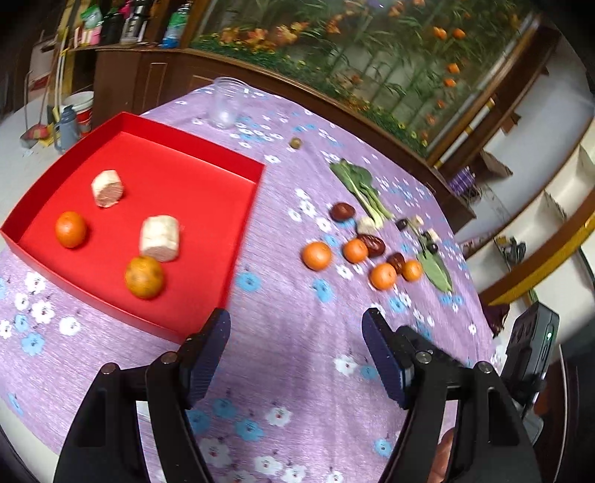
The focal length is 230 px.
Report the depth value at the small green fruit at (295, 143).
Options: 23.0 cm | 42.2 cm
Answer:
42.2 cm
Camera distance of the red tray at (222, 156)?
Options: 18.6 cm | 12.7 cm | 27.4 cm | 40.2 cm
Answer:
27.4 cm
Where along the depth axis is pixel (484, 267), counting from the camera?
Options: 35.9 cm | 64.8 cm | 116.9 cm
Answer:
116.9 cm
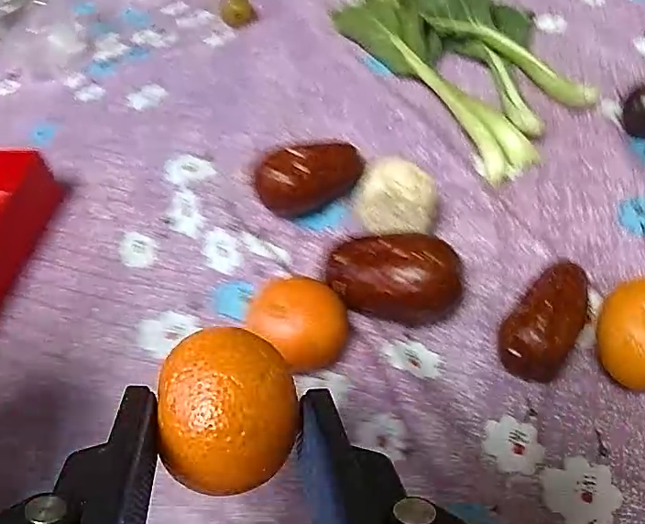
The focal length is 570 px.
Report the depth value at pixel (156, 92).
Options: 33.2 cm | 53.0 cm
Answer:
33.2 cm
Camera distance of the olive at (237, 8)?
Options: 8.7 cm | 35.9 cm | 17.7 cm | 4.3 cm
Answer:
35.9 cm
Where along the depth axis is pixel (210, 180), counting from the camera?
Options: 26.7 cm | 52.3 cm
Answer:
26.7 cm
